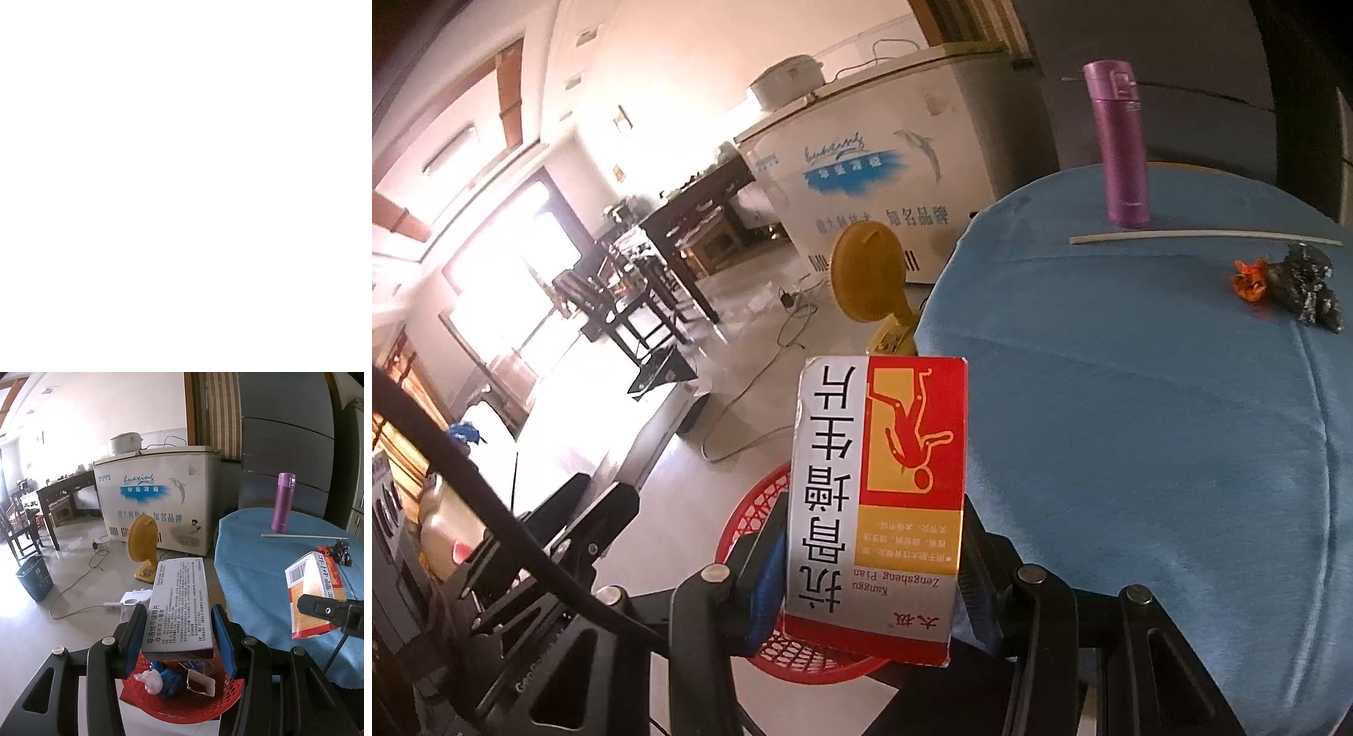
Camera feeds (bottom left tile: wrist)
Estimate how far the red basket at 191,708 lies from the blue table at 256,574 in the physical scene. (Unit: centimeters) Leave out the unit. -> 32.4
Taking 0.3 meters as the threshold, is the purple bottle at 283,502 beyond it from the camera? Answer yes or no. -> Yes.
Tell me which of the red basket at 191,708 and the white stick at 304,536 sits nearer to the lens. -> red basket
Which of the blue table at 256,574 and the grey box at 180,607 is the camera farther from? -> blue table
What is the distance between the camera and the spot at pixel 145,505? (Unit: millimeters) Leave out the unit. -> 1333
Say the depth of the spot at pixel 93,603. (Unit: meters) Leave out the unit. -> 1.053
